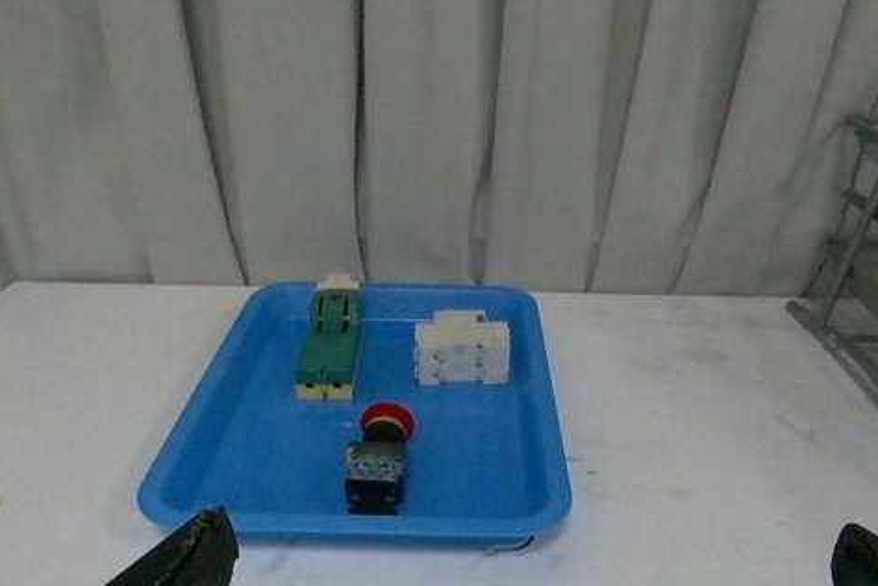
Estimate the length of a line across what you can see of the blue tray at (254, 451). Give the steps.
Real size ≈ 26.3 cm
Edges: (188, 405), (557, 417)
Size in the image = √((557 − 188)² + (417 − 405)²) = 369 px
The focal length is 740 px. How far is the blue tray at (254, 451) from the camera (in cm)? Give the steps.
Depth = focal length × real size ÷ size in the image = 740 × 26.3 ÷ 369 = 52.7 cm
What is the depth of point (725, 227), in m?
0.700
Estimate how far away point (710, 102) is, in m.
0.656
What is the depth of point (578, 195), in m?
0.690
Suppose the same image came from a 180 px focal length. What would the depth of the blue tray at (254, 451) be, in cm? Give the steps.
Depth = focal length × real size ÷ size in the image = 180 × 26.3 ÷ 369 = 12.8 cm
